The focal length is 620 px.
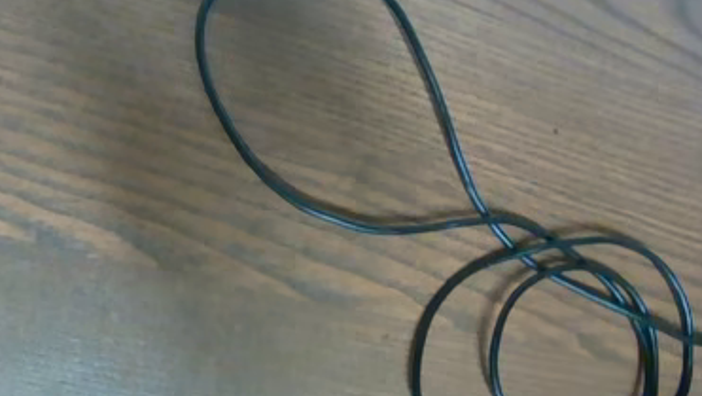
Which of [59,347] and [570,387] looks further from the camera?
[570,387]

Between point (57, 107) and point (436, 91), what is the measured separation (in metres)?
0.205

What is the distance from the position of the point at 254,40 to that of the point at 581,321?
0.245m

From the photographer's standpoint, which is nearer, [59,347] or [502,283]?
[59,347]

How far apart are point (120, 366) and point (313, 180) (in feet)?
0.444

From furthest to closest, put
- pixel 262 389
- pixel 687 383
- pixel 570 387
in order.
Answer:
pixel 687 383 > pixel 570 387 > pixel 262 389

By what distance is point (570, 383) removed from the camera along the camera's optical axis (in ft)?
1.158

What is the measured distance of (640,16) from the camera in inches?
16.87

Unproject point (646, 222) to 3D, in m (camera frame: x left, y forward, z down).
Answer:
(-0.181, 0.395, 0.016)

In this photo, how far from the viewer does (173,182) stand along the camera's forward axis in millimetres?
305

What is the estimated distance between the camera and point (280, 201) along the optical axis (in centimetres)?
32.1

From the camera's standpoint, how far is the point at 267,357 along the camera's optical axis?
0.301m

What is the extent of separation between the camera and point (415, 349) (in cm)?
32.7

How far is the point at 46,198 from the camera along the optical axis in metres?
0.283

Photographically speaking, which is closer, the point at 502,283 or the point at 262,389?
the point at 262,389

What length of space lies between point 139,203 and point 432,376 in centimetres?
17.7

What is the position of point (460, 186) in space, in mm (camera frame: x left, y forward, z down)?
(-61, 358, -6)

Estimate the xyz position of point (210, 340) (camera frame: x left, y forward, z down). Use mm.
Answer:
(69, 294, 70)

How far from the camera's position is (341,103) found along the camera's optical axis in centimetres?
34.5

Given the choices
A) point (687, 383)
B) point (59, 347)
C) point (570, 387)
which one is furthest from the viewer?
point (687, 383)

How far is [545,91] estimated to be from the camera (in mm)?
391

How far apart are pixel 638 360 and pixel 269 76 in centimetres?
27.1

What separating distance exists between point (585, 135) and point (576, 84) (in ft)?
0.108
